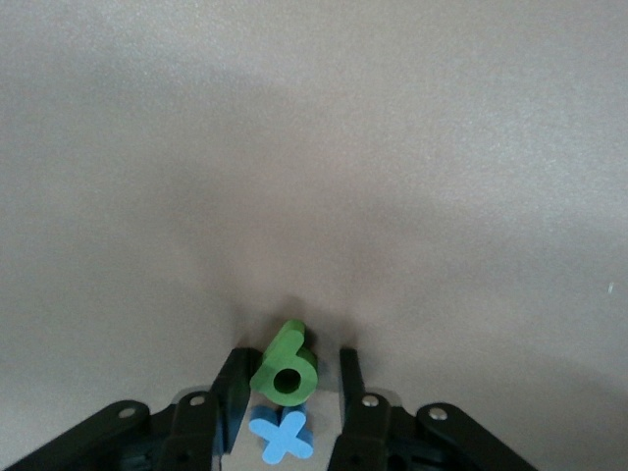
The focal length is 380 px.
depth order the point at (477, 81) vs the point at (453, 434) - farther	The point at (477, 81).
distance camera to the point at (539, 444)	16.5 centimeters.
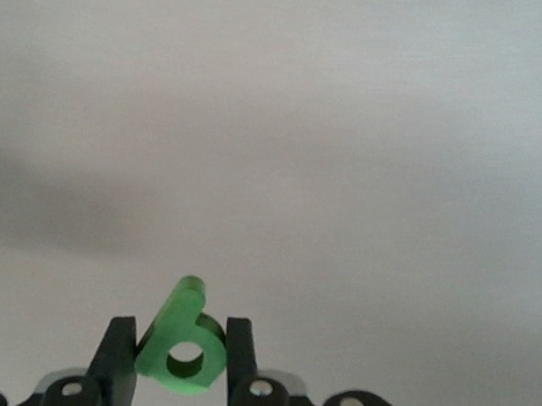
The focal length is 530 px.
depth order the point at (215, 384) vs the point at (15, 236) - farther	The point at (215, 384).
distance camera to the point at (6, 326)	24.1 centimeters.
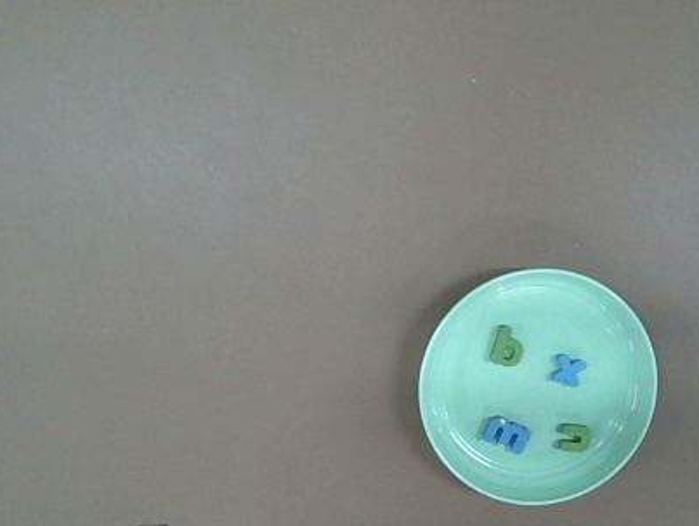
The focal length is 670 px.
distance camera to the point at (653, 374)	53.1 centimeters.
